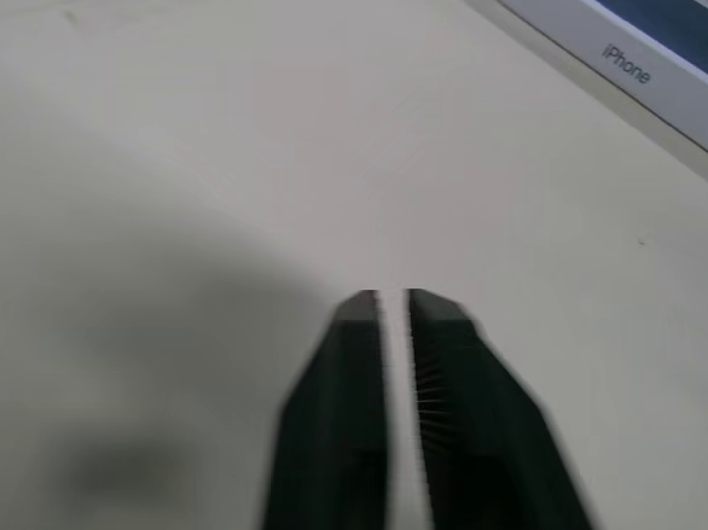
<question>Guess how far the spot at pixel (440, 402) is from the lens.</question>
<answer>About 2.8 in</answer>
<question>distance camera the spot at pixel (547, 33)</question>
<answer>About 10.9 in</answer>
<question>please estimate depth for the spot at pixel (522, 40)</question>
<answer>About 10.7 in</answer>
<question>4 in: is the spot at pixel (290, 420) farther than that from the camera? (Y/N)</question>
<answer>N</answer>
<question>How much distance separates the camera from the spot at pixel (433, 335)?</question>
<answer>About 3.0 in</answer>
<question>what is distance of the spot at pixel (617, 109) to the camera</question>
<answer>About 10.1 in</answer>
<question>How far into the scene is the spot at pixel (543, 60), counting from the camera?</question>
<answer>About 10.5 in</answer>
